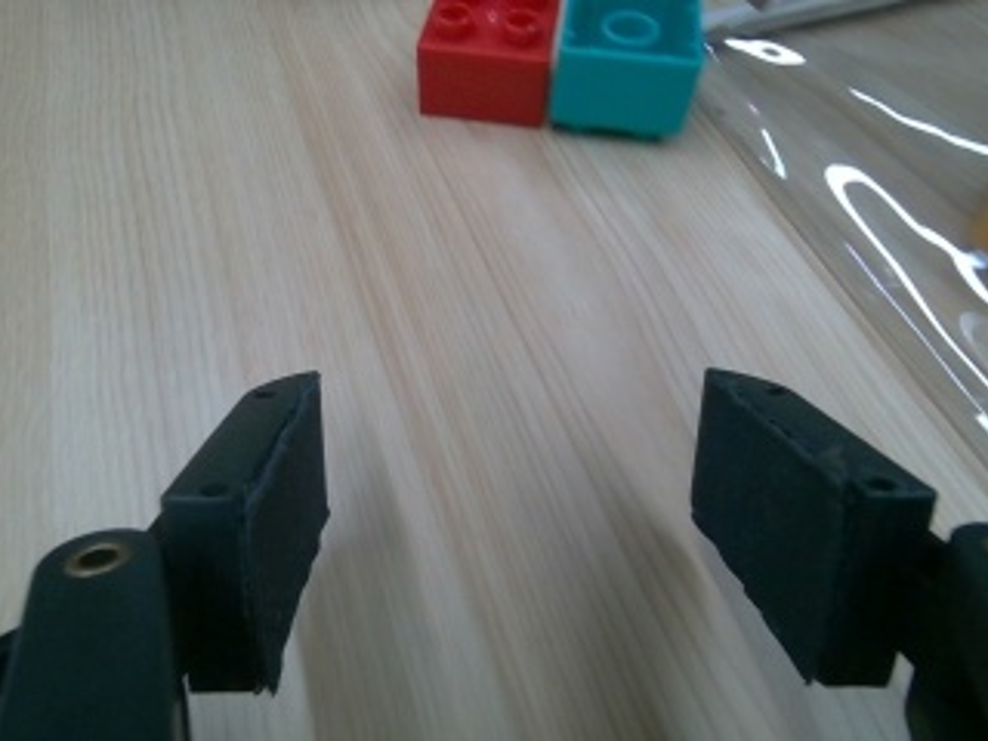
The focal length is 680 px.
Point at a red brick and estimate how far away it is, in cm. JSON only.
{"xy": [489, 57], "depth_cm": 15.4}
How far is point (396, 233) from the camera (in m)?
0.15
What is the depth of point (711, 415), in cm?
8.7
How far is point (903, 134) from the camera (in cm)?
16.6
